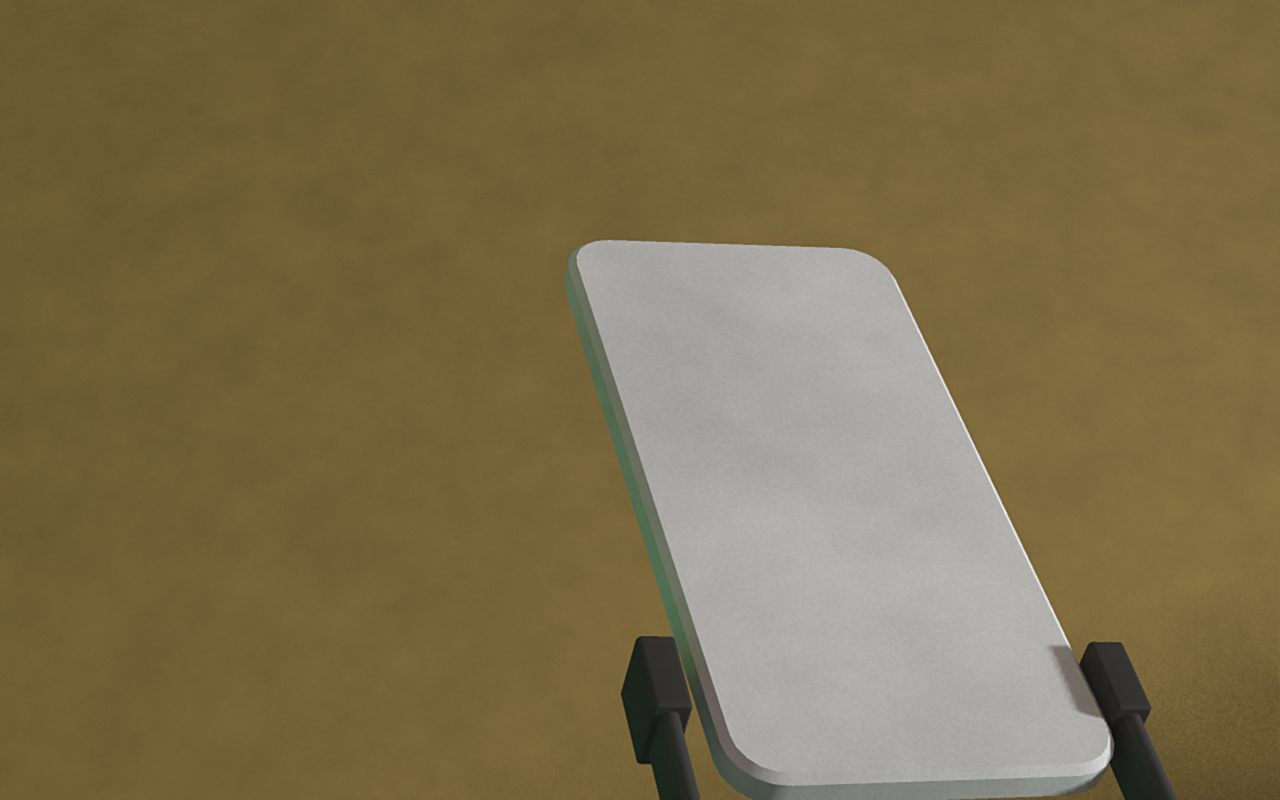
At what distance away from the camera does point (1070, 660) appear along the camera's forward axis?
44.5 centimetres

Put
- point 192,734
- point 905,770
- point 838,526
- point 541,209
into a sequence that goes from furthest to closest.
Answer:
point 541,209
point 192,734
point 838,526
point 905,770

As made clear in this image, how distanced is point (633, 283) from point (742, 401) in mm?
40

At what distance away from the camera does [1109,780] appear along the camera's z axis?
1.626 m

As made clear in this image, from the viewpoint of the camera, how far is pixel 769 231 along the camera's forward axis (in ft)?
6.334

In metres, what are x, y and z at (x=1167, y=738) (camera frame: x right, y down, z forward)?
(0.353, 0.227, 1.645)

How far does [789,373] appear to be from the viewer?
49.5 cm

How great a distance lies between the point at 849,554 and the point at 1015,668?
38mm

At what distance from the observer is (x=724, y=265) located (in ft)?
1.705

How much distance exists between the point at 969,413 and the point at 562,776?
422mm

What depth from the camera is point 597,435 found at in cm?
181.0

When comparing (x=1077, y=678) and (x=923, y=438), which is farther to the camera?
(x=923, y=438)

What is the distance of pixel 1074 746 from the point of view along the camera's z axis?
42.8 centimetres

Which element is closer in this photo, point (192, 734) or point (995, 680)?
point (995, 680)

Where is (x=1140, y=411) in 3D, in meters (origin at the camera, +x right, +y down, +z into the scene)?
(0.370, 0.009, 1.815)

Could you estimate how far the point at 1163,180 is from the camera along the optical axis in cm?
195.7

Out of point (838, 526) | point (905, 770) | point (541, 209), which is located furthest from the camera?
point (541, 209)

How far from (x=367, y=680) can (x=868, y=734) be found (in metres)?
1.290

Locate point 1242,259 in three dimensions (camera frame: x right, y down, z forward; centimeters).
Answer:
(46.7, -10.9, 190.4)

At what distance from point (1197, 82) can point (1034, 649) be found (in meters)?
1.653

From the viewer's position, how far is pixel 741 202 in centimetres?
195.0

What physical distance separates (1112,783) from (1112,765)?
4.010ft
